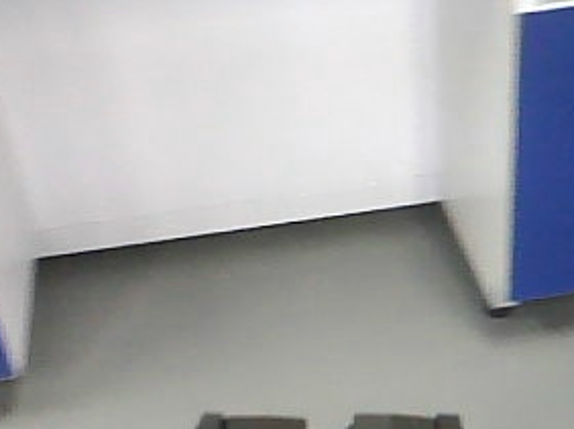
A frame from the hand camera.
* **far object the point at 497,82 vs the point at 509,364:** point at 509,364
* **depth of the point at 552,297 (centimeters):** 144
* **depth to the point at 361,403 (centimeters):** 133
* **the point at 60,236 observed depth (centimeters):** 152
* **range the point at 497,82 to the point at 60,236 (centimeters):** 71
